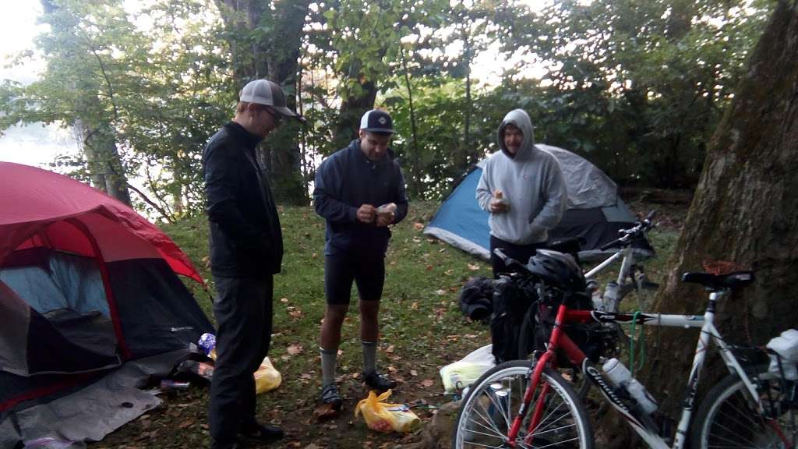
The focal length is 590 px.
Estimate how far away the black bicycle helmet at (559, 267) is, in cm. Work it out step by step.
Endpoints: (528, 260), (585, 284)
Actual size ≈ 26.8 cm
Size in pixels = √((585 − 528)² + (284 − 260)²) = 62 px
Depth = focal length × actual size / size in pixels = 590 × 26.8 / 62 = 255.0 cm
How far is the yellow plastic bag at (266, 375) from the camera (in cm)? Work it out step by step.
Endpoints: (266, 356), (266, 392)
Actual size ≈ 26.8 cm
Size in pixels = 392 − 356 = 36 px
Depth = focal length × actual size / size in pixels = 590 × 26.8 / 36 = 439.2 cm
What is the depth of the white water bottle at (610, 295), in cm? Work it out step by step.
Endpoints: (612, 281), (609, 312)
Actual size ≈ 22.8 cm
Size in pixels = √((612 − 609)² + (312 − 281)²) = 31 px
Depth = focal length × actual size / size in pixels = 590 × 22.8 / 31 = 433.9 cm
